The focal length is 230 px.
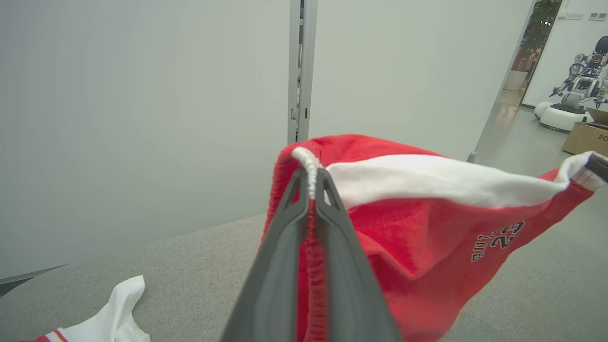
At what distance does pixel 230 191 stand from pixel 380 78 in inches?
26.07

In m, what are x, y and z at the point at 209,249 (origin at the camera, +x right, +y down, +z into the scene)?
(-0.167, 0.153, 0.407)

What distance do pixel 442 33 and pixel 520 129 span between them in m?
2.83

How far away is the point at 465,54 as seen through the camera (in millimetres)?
929

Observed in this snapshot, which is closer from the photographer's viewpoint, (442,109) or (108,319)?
(108,319)

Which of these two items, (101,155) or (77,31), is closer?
(77,31)

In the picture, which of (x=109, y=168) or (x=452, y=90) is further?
(x=452, y=90)

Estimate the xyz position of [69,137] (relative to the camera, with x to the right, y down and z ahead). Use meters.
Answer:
(-0.572, -0.065, 0.541)

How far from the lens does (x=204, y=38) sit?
0.57 metres

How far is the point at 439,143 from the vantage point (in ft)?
3.69

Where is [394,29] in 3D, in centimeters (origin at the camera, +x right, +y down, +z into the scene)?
(29.9, -44.6, 75.7)

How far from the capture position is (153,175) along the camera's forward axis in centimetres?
66.9

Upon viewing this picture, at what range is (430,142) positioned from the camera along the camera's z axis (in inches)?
43.16

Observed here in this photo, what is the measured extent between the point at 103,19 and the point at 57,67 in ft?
0.49

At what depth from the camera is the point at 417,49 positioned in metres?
0.83

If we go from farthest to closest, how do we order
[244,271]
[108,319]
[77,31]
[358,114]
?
[358,114] → [77,31] → [244,271] → [108,319]

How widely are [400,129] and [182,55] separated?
0.83 meters

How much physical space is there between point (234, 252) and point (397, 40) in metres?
0.82

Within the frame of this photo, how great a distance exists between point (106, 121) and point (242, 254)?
0.49 metres

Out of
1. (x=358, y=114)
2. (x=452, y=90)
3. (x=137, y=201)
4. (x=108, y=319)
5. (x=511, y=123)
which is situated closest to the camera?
(x=108, y=319)

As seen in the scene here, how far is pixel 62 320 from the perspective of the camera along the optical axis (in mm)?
287

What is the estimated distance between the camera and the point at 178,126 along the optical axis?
0.64 meters

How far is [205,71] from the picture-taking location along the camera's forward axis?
60.4 cm
